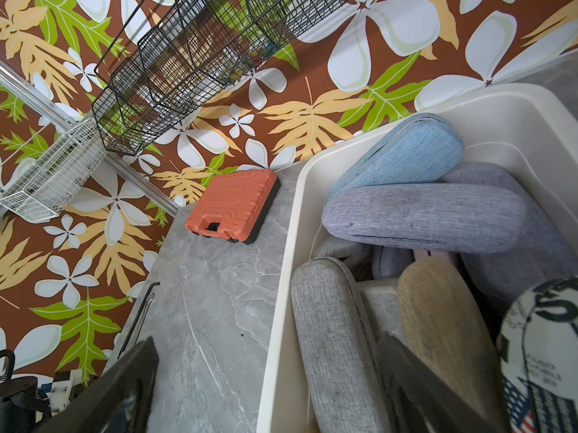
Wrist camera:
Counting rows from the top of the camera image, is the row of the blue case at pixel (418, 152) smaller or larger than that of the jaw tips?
Smaller

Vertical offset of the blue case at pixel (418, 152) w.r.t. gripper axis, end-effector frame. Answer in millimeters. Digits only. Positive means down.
-36

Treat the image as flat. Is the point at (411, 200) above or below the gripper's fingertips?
Above

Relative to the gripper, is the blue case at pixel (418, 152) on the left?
No

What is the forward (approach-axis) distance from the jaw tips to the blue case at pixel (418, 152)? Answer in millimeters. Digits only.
167

